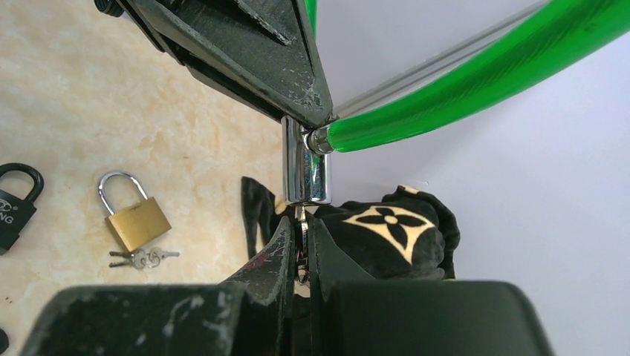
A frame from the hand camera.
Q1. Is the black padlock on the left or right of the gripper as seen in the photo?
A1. left

